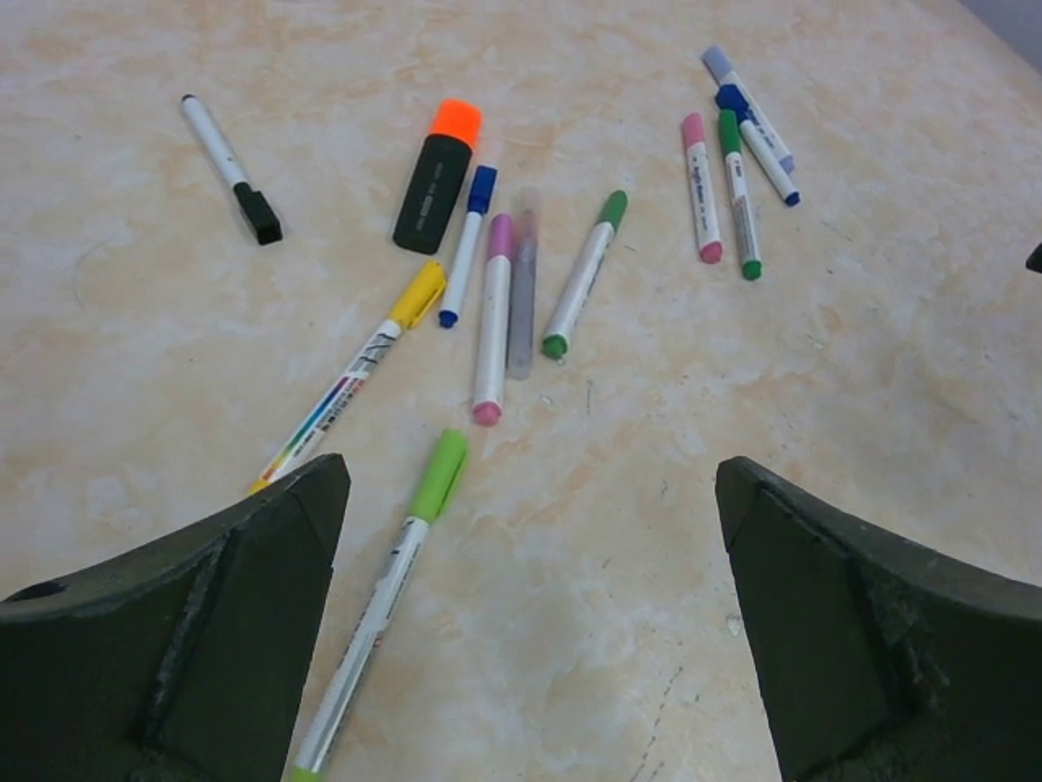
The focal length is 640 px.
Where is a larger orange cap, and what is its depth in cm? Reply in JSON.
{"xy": [458, 119], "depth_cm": 36.1}
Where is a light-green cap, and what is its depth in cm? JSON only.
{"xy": [442, 473], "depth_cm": 26.4}
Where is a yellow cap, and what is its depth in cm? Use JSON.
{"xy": [419, 294], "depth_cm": 30.6}
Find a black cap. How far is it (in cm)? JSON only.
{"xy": [258, 214], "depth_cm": 30.5}
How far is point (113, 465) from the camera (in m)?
0.247
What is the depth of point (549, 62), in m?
0.432
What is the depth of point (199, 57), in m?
0.362
